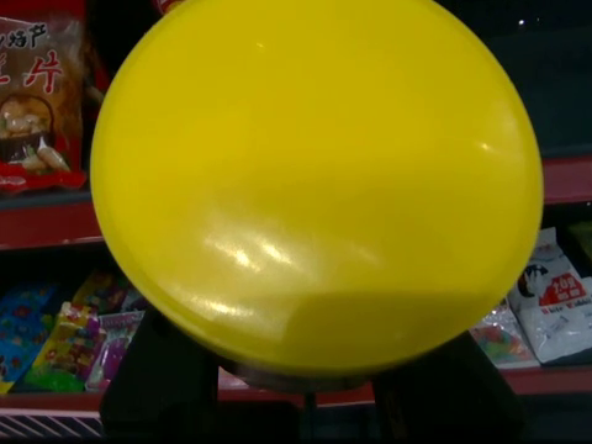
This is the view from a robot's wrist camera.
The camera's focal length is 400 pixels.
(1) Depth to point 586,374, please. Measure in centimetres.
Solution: The camera is 66.8 centimetres from point 586,374.
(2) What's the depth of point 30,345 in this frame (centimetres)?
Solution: The depth is 69.4 centimetres.
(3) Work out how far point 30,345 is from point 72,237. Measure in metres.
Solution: Around 0.477 metres.
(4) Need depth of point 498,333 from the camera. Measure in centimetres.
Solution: 67.7 centimetres from the camera.
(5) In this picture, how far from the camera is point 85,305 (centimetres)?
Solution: About 73.9 centimetres from the camera.
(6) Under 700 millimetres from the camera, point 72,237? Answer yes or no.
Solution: yes
